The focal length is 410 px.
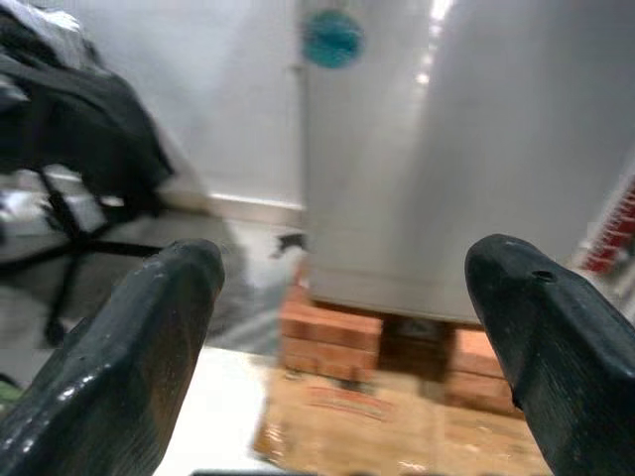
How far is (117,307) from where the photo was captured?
0.07 meters

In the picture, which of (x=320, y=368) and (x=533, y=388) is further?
(x=320, y=368)

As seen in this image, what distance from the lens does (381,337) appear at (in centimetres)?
99.1

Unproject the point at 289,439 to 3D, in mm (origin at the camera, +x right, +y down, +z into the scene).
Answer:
(-66, 418, 826)

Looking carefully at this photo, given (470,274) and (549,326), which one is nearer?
(549,326)

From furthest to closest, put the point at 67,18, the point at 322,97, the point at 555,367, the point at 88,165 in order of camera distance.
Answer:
the point at 67,18
the point at 88,165
the point at 322,97
the point at 555,367

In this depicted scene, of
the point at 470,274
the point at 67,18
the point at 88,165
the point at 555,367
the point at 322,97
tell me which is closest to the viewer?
the point at 555,367

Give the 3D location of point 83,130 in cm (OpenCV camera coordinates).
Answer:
(-46.5, -20.8, 78.8)

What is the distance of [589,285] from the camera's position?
0.08 metres

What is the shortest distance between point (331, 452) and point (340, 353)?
0.19 m

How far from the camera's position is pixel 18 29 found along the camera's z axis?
2.679 feet

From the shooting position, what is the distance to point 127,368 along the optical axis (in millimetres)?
57

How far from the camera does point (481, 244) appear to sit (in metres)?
0.10

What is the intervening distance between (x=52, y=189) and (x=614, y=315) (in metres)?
1.18

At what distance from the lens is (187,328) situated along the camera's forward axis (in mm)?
78

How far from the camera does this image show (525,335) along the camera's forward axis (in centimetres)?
7.4

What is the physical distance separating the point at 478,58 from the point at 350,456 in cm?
74.0

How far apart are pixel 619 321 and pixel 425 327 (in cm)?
99.3

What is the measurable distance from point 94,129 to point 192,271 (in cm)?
86.0

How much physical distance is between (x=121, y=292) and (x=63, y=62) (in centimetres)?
106.7

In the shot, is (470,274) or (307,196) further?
(307,196)

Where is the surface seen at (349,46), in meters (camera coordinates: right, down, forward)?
(0.036, -0.237, 0.504)

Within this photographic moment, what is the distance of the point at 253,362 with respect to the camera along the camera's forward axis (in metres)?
0.95
